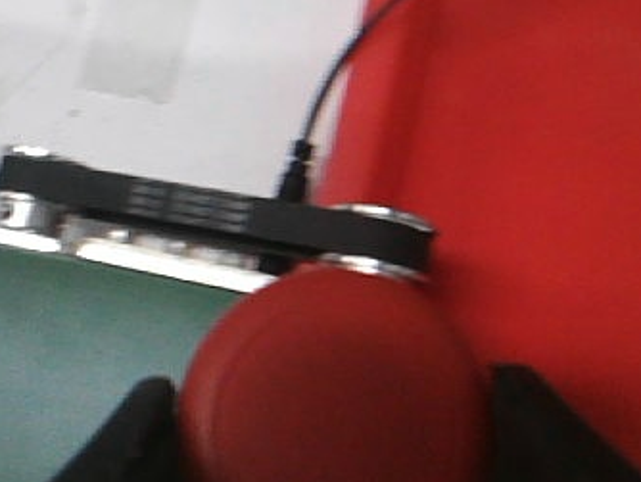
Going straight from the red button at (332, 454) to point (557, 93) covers 9 inches.
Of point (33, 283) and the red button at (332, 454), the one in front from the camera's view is the red button at (332, 454).
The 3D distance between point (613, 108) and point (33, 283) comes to 7 inches.
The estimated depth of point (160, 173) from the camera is 12 inches.
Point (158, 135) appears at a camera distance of 12 inches.
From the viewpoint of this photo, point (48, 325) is 8 inches away.
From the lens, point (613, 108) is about 12 inches away.
